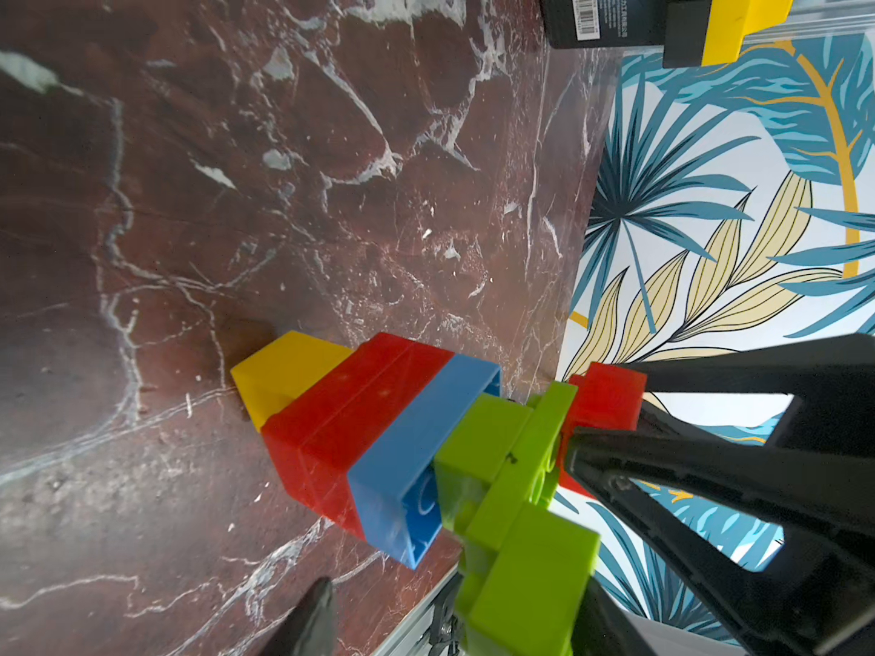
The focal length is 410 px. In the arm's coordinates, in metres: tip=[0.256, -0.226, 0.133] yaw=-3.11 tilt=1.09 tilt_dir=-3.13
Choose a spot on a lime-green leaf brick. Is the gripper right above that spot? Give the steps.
Lime-green leaf brick: pixel (527, 586)
Where the gripper would land: (453, 592)
Offset right in the image ≈ 0.004 m
Offset up in the image ≈ 0.008 m
Image right, in the arm's axes = (cos(yaw), sin(yaw)) = (cos(-3.11), sin(-3.11)) = (-1.000, -0.032)
Image up, in the arm's axes = (-sin(yaw), cos(yaw)) = (0.032, -1.000)
Move = offset right × image right + offset up × image up = 0.004 × (-1.000, -0.032) + 0.008 × (0.032, -1.000) = (-0.004, -0.008) m
Goal = tip + move = (0.256, -0.226) + (-0.004, -0.008) = (0.252, -0.234) m
Length of the move = √((-0.004)² + (-0.008)²) = 0.009 m
Lined up (within 0.02 m)? 0.009 < 0.02, so yes
